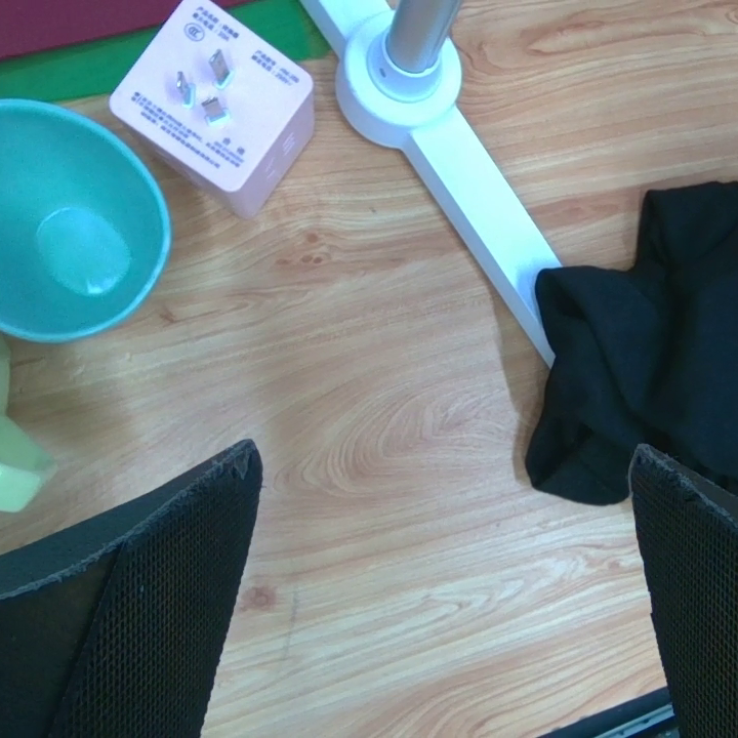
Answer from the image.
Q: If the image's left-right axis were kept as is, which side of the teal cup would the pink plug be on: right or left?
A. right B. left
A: A.
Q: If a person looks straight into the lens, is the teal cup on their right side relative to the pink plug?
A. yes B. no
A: A.
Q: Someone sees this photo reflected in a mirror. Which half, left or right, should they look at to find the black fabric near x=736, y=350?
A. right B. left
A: B.
